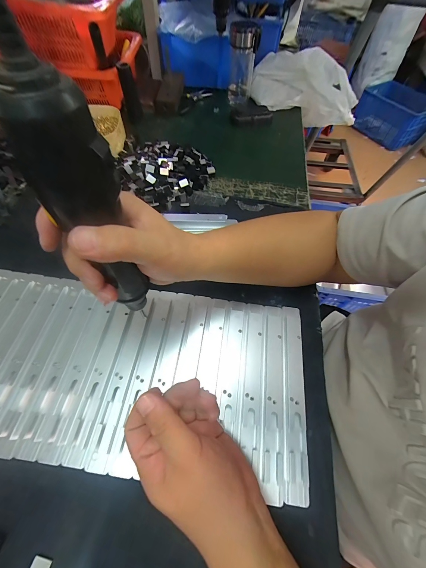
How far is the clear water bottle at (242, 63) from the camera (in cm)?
60.0
